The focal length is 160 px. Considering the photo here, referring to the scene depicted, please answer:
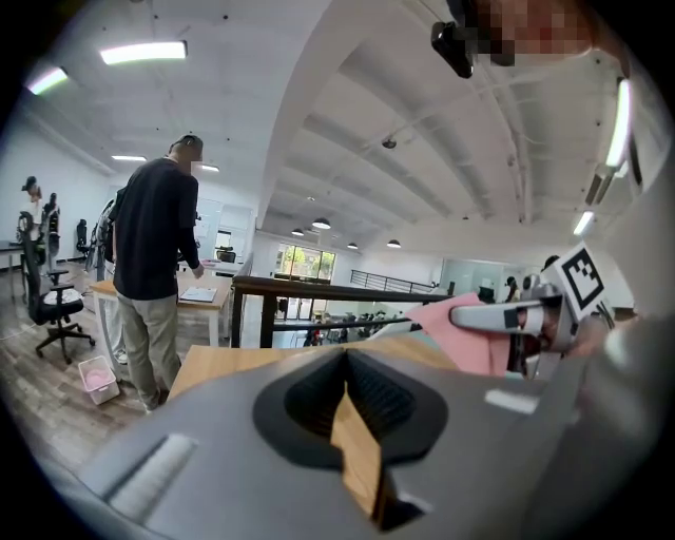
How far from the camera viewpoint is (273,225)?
287.55 inches

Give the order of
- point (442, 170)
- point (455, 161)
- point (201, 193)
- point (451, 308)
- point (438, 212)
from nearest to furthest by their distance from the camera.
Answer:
point (451, 308), point (455, 161), point (442, 170), point (201, 193), point (438, 212)

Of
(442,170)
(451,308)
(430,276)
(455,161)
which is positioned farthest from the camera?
(430,276)

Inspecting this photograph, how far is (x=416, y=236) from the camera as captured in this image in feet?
22.731

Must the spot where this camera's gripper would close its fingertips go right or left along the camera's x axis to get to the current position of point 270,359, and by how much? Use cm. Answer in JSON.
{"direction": "left", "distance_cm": 28.6}

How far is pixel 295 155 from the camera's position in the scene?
12.709 ft

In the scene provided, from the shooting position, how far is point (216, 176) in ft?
12.913

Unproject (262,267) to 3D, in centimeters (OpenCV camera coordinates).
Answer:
(-385.1, -15.3, 719.1)

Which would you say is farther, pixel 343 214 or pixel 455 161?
pixel 343 214

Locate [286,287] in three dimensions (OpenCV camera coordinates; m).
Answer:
(-0.281, 0.085, 0.775)

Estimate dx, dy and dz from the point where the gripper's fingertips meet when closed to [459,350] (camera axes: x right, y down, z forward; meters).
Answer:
(0.132, 0.043, 0.045)

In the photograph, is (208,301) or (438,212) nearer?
(208,301)

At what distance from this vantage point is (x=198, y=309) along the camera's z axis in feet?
2.593

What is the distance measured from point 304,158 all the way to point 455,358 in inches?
206.03

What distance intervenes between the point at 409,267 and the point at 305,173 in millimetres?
5815

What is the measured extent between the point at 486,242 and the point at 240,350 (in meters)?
7.461

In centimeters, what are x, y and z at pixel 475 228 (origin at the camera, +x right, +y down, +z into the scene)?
(524.4, -167.4, 514.5)

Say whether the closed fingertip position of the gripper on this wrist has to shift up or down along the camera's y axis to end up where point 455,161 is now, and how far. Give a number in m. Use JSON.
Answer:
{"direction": "up", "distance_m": 2.552}

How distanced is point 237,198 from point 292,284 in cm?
563.2

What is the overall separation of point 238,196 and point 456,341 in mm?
6318

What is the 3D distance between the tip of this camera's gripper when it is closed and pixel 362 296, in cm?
94.0

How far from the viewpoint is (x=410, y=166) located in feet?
11.857

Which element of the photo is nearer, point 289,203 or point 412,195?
point 412,195

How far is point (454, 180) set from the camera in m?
3.611

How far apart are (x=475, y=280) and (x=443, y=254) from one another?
80.74 inches

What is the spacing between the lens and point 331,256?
8033 mm

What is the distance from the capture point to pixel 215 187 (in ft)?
13.367
